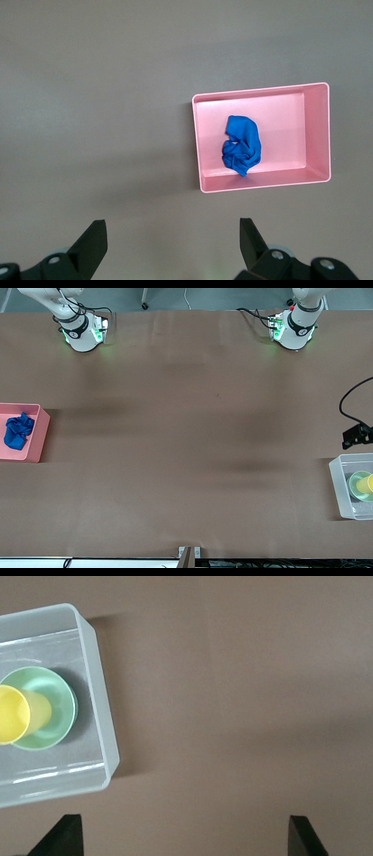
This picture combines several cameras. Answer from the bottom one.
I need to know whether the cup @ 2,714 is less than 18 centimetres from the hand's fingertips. nope
